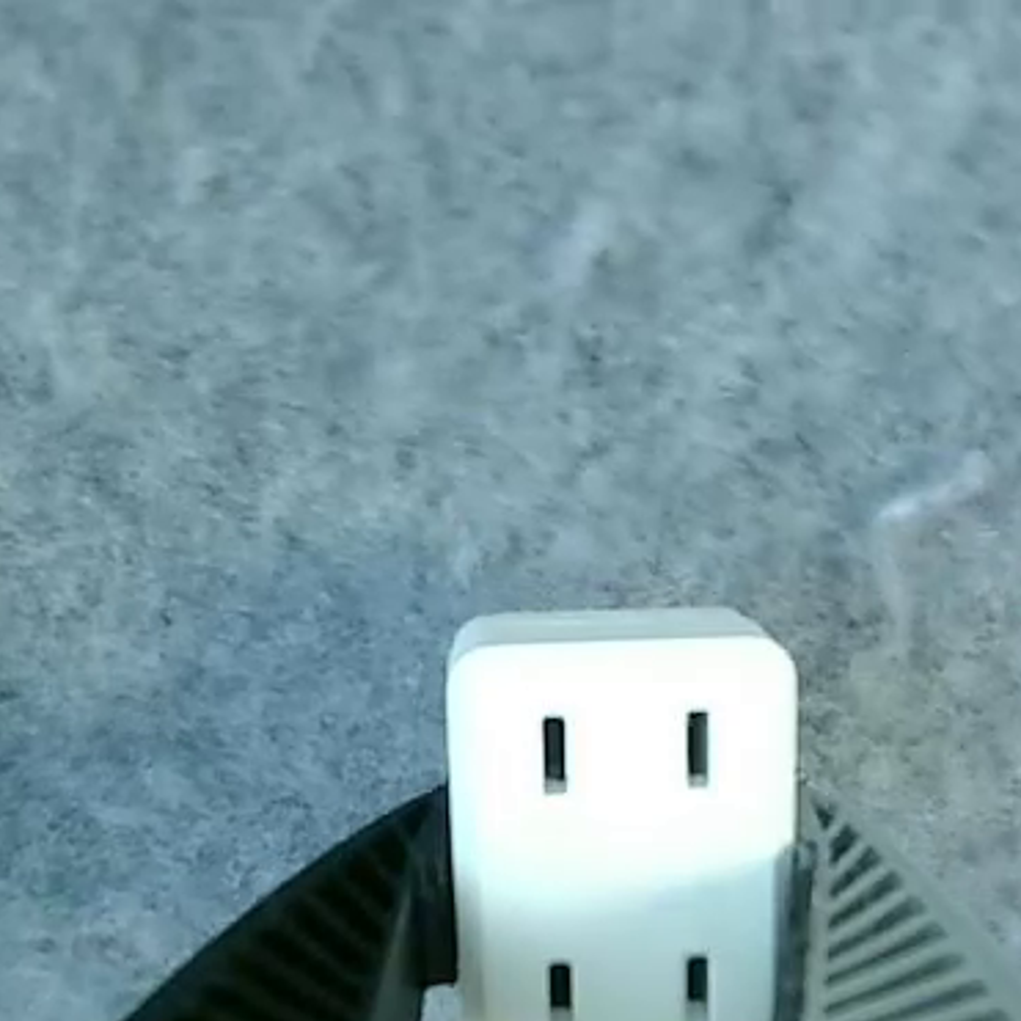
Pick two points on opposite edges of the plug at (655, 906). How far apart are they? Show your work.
Physical span ≈ 3.1 cm
Endpoints: (457, 911), (782, 904)
Span in the image = √((782 - 457)² + (911 - 904)²) = 325 px
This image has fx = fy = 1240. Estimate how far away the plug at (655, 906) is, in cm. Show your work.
Depth = focal length × physical span / span in the image = 1240 × 3.1 / 325 = 11.8 cm
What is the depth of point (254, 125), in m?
0.123
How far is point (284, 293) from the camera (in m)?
0.132
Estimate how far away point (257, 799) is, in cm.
16.3
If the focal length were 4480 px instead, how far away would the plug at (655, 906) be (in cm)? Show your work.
Depth = focal length × physical span / span in the image = 4480 × 3.1 / 325 = 42.7 cm
